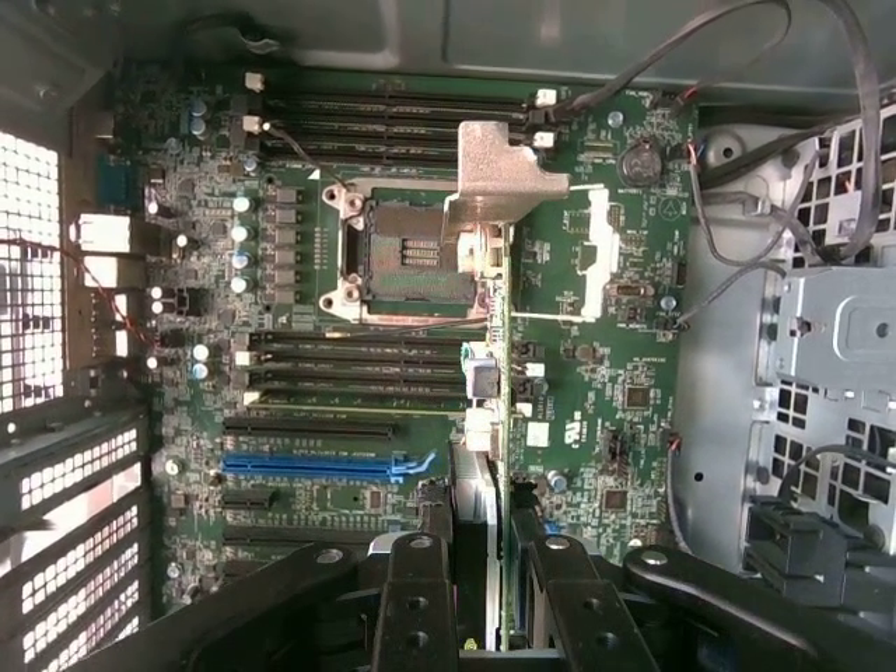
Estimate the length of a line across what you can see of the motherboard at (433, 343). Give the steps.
Physical size ≈ 28.6 cm
Opposite edges: (140, 335), (676, 350)
Size in the image = √((676 − 140)² + (350 − 335)²) = 536 px
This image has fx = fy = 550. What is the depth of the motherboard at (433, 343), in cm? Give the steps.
Distance = focal length × physical size / size in the image = 550 × 28.6 / 536 = 29.3 cm
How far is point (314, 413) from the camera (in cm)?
29.6
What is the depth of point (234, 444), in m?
0.299
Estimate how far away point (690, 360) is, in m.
0.319
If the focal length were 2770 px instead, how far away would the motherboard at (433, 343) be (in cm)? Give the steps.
Distance = focal length × physical size / size in the image = 2770 × 28.6 / 536 = 147.8 cm
